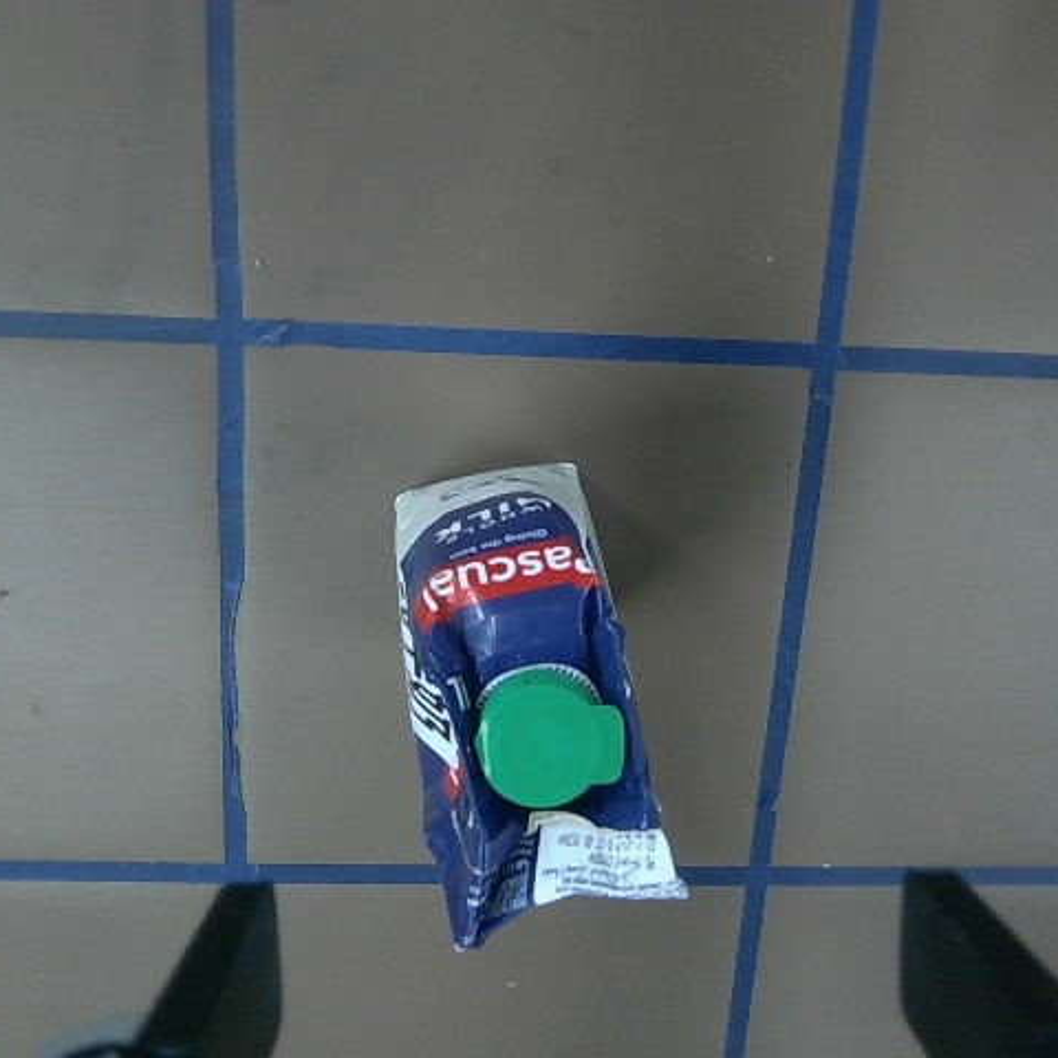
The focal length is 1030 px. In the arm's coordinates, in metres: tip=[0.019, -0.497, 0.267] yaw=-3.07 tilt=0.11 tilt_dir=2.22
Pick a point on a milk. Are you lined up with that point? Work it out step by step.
Milk: pixel (514, 708)
Spot straight below the gripper: (538, 708)
Offset right in the image ≈ -0.006 m
Offset up in the image ≈ -0.001 m
Image right, in the arm's axes = (cos(yaw), sin(yaw)) = (cos(-3.07), sin(-3.07)) = (-0.997, -0.072)
Image up, in the arm's axes = (-sin(yaw), cos(yaw)) = (0.072, -0.997)
Move = offset right × image right + offset up × image up = -0.006 × (-0.997, -0.072) + (-0.001) × (0.072, -0.997) = (0.006, 0.001) m
Goal = tip + move = (0.019, -0.497) + (0.006, 0.001) = (0.025, -0.496) m
Length of the move = √(0.006² + 0.001²) = 0.006 m
Lined up (within 0.02 m)? 0.006 < 0.02, so yes
